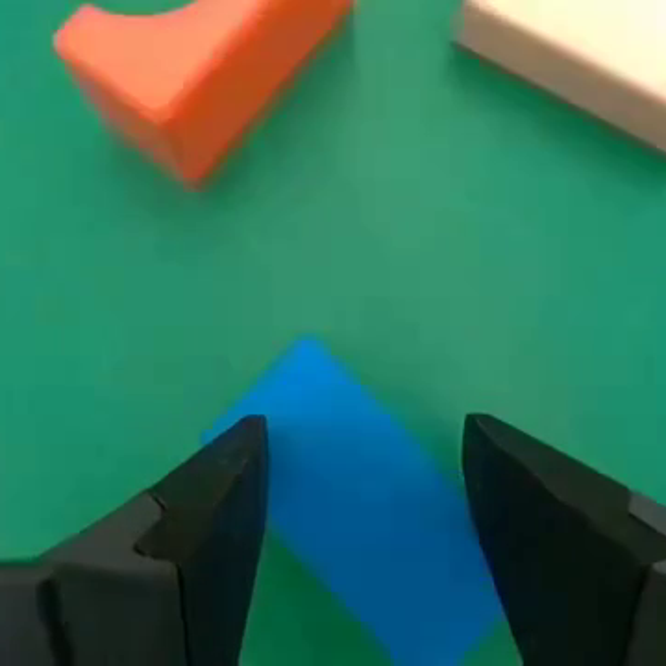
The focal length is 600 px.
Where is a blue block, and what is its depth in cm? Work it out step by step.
Position in the image: (339, 465)
Edges: (309, 565), (428, 457)
Apparent size = sqrt((428 - 309)^2 + (565 - 457)^2) = 161 px
Real size: about 3.3 cm
Depth = focal length * real size / apparent size = 600 * 3.3 / 161 = 12.3 cm
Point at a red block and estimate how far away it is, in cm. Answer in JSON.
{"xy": [200, 65], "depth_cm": 11.8}
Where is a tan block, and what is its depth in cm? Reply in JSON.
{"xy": [626, 65], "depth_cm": 13.0}
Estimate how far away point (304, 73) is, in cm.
15.0
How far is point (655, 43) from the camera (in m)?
0.13
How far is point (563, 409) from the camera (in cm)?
12.9
